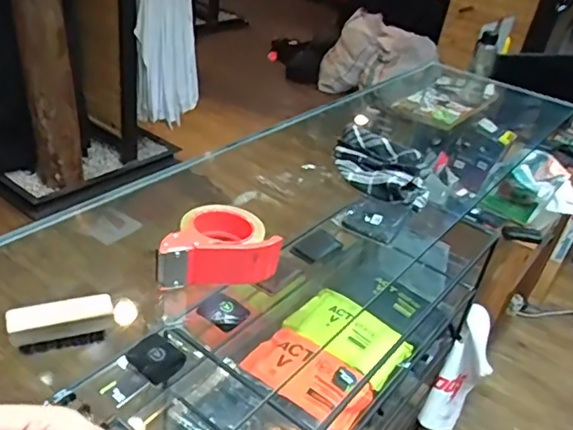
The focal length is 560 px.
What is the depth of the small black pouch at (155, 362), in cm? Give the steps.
Opposite edges: (139, 342), (174, 374)
True size across the line of sight ≈ 7.9 cm
Apparent size = sqrt((174 - 139)^2 + (374 - 342)^2) = 47 px
Depth = focal length * true size / apparent size = 560 * 7.9 / 47 = 94.1 cm
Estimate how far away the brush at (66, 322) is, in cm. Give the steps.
Opposite edges: (6, 331), (113, 309)
True size across the line of sight ≈ 10.9 cm
Apparent size = sqrt((113 - 6)^2 + (331 - 309)^2) = 109 px
Depth = focal length * true size / apparent size = 560 * 10.9 / 109 = 56.0 cm
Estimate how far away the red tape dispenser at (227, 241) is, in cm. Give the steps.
Opposite edges: (158, 248), (283, 241)
True size across the line of sight ≈ 15.2 cm
Apparent size = sqrt((283 - 158)^2 + (248 - 241)^2) = 125 px
Depth = focal length * true size / apparent size = 560 * 15.2 / 125 = 68.1 cm
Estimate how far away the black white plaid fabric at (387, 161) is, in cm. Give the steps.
Opposite edges: (333, 152), (429, 192)
True size across the line of sight ≈ 17.0 cm
Apparent size = sqrt((429 - 333)^2 + (192 - 152)^2) = 104 px
Depth = focal length * true size / apparent size = 560 * 17.0 / 104 = 91.5 cm
